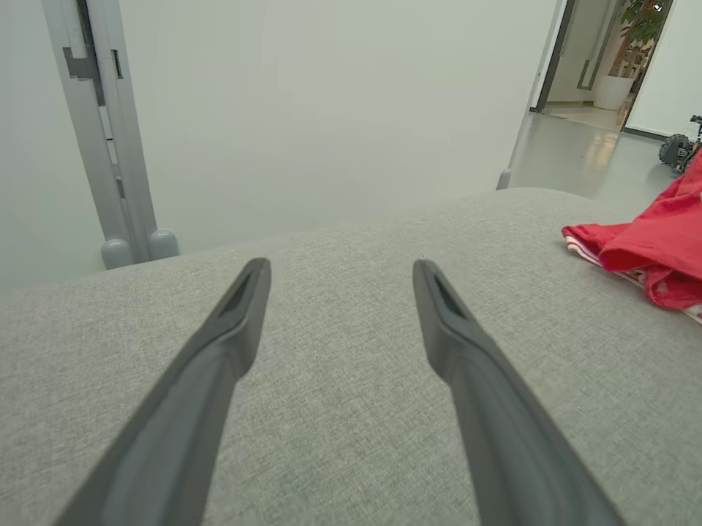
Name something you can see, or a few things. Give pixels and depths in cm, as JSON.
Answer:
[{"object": "grey post", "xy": [108, 131], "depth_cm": 46.2}]

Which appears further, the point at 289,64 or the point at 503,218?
the point at 289,64

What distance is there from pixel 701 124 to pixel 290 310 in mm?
3262

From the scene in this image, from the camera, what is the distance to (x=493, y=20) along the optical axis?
770 mm

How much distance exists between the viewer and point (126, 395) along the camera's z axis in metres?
0.161

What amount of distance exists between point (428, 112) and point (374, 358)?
0.720m

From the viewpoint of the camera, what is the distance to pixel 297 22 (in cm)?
53.5

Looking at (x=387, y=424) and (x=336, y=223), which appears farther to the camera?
(x=336, y=223)

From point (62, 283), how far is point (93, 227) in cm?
31.8

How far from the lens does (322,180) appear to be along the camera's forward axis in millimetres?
706

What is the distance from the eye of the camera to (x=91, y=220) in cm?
49.9

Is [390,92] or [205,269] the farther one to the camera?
[390,92]

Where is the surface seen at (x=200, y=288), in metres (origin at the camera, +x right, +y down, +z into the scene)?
(-0.104, 0.017, 0.242)

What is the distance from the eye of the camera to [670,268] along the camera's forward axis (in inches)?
10.67

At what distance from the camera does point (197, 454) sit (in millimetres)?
59

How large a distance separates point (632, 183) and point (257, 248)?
8.235ft

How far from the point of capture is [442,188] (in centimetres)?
93.8

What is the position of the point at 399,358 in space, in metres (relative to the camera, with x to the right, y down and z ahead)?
(0.026, 0.052, 0.200)
